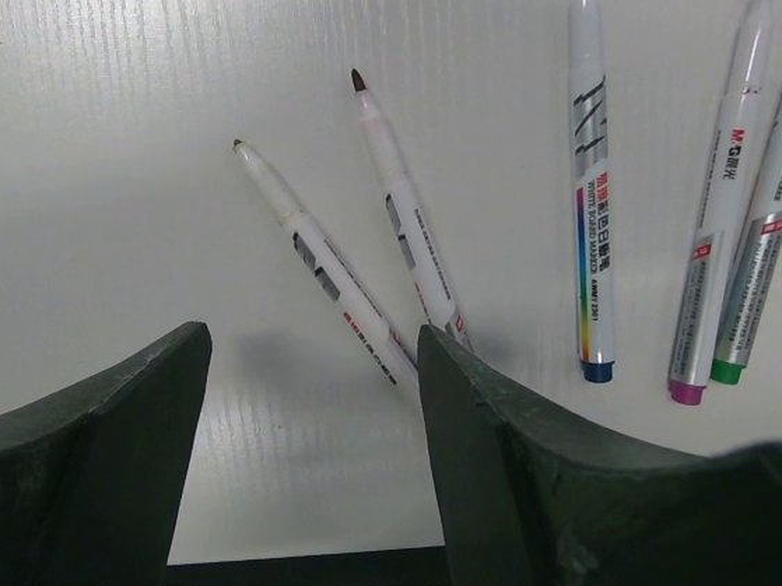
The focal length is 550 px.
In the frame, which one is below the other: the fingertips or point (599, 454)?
Point (599, 454)
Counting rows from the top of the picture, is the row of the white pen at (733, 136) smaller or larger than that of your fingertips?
Smaller
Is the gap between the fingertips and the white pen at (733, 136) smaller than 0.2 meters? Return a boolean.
True
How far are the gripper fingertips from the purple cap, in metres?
0.121
